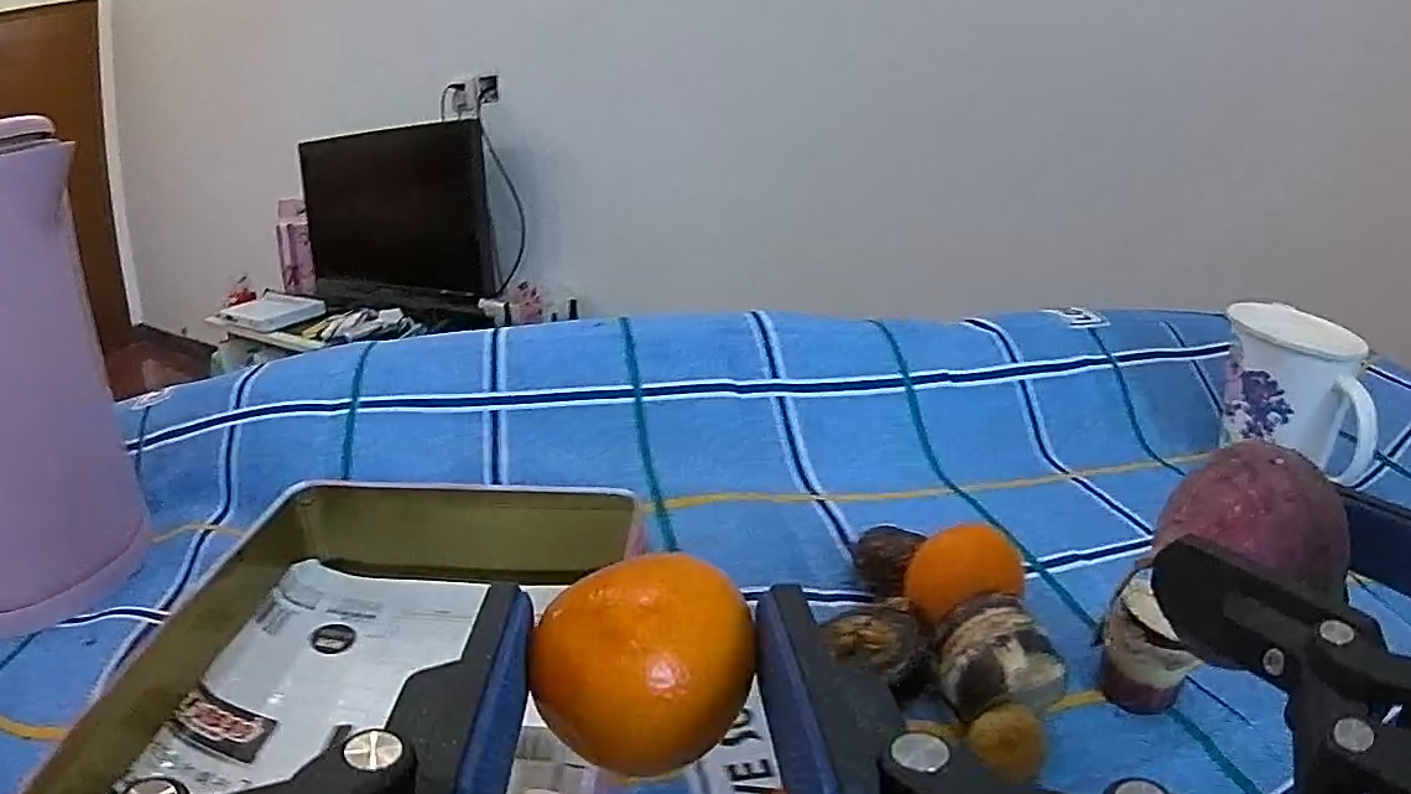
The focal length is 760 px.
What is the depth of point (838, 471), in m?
0.39
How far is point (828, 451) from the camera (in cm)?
39.7
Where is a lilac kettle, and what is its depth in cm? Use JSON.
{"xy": [0, 532], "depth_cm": 25.1}
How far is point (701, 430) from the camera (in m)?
0.40
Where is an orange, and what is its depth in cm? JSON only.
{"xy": [640, 660], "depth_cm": 10.2}
